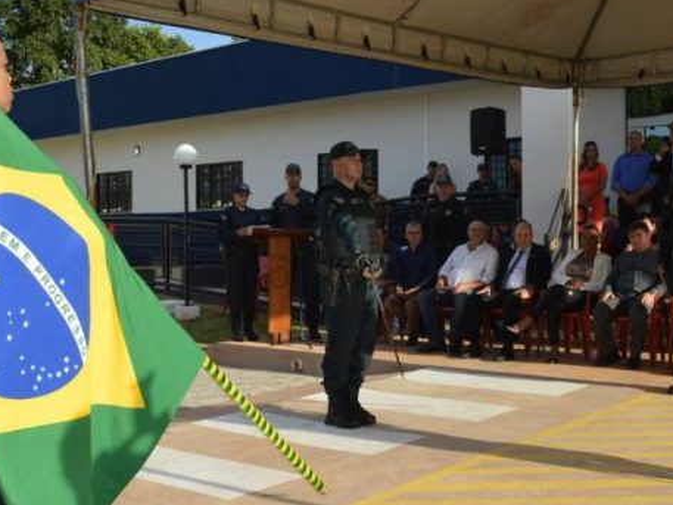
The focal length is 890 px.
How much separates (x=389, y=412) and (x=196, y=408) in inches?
70.4

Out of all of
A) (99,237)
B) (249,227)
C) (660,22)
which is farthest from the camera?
(249,227)

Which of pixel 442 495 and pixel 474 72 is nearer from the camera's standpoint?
pixel 442 495

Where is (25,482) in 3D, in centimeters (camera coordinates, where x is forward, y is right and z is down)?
(231, -78, 58)

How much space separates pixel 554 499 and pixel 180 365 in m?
2.47

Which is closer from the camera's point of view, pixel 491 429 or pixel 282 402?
pixel 491 429

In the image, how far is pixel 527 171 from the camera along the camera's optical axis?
481 inches

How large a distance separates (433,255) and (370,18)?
322cm

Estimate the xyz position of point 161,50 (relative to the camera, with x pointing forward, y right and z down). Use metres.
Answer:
(43.41, -8.32, -9.61)

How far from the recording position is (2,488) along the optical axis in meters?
2.26

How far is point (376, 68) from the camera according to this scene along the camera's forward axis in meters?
18.0

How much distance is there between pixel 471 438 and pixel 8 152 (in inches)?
160

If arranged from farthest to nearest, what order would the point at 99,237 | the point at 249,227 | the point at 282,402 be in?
1. the point at 249,227
2. the point at 282,402
3. the point at 99,237

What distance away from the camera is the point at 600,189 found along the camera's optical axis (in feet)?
36.7

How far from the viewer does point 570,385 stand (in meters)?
7.46

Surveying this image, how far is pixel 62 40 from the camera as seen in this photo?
39684 mm

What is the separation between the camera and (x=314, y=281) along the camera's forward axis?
1059 centimetres

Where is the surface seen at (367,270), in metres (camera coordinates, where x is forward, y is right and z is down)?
(6.07, 0.21, 0.12)

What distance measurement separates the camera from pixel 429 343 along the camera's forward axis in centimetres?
984

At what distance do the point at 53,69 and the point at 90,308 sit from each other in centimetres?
3925

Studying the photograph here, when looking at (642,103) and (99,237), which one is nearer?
(99,237)

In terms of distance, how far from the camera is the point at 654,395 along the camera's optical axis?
6886 mm

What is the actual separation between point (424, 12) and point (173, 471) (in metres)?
4.93
